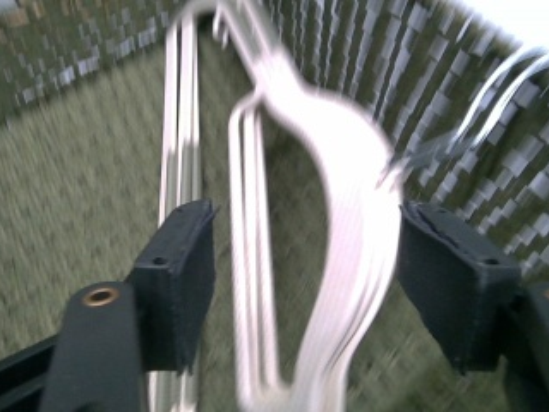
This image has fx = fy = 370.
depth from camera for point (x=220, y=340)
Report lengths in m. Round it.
~0.20 m
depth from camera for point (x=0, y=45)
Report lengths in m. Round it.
~0.24 m
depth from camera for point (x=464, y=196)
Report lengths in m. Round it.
~0.19 m
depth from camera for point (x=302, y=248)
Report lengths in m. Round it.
~0.22 m
